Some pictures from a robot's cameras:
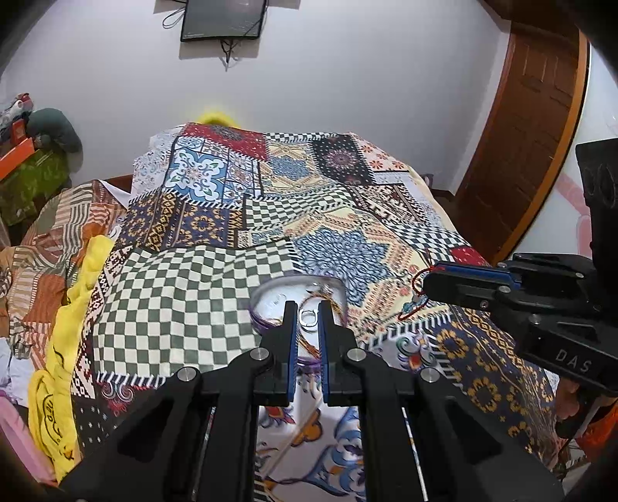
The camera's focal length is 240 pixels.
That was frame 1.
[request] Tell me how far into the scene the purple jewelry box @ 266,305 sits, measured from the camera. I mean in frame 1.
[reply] Approximately 9.4 inches
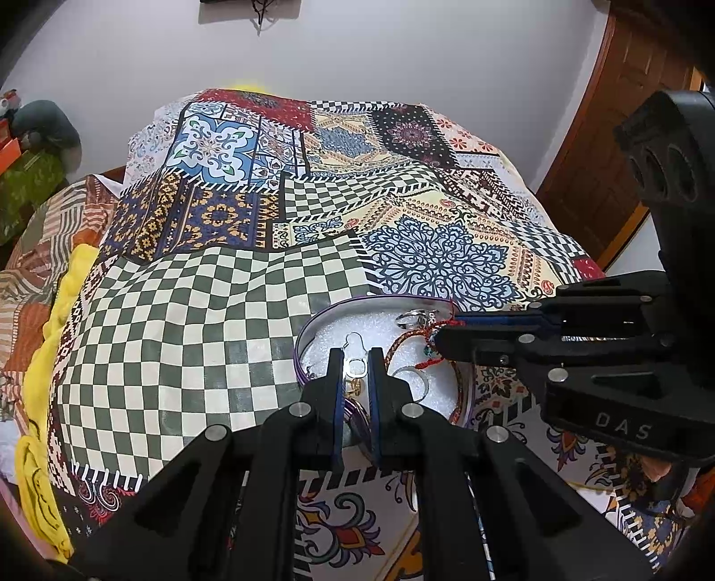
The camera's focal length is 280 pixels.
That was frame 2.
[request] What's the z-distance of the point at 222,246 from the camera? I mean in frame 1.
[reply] Approximately 13.1 inches
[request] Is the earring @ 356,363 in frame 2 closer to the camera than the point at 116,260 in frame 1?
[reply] Yes
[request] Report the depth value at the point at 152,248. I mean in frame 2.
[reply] Approximately 8.4 inches
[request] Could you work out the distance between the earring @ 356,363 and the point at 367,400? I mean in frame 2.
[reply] Approximately 0.9 inches
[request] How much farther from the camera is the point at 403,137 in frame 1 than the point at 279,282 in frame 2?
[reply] 51.0 inches
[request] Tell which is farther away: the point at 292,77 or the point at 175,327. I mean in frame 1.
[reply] The point at 292,77
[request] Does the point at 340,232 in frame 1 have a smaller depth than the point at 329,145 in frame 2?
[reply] Yes
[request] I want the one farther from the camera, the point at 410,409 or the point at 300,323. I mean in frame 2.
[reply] The point at 300,323
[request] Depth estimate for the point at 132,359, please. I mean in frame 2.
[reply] Approximately 4.9 inches
